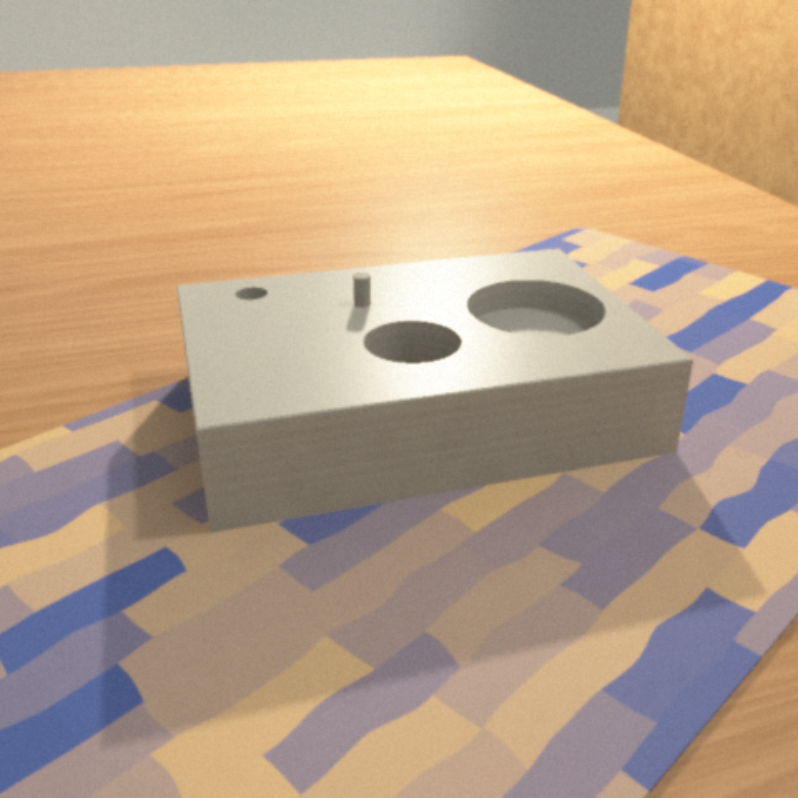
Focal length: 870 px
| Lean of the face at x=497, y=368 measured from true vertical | 90 degrees |
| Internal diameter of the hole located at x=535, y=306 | 4.8 centimeters |
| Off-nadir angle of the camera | 60 degrees |
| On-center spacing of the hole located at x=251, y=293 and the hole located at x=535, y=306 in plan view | 10.0 centimeters |
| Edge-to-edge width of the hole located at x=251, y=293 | 1.1 centimeters |
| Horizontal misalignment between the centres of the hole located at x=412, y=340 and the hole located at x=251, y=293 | 6.8 centimeters |
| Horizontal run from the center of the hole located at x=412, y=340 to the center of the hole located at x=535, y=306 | 5.1 centimeters |
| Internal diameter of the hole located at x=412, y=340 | 3.2 centimeters |
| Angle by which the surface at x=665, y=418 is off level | 90 degrees |
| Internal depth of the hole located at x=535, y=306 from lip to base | 1.1 centimeters |
